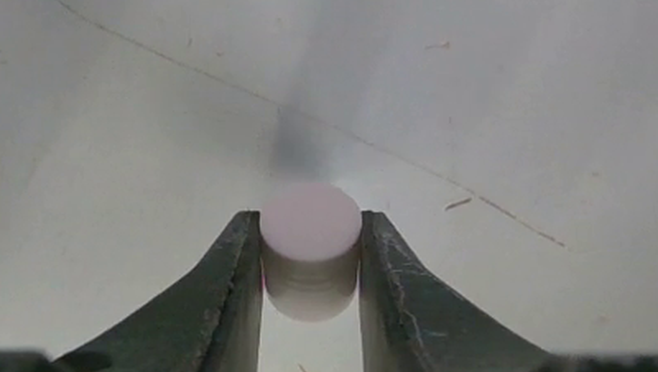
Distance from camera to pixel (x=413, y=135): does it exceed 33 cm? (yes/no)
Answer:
no
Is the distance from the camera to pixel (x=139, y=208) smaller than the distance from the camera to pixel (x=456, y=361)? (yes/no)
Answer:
no
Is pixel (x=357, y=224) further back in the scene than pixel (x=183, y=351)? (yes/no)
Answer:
yes
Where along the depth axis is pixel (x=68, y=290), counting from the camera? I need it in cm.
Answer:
16.3
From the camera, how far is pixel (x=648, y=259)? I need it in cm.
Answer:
17.6
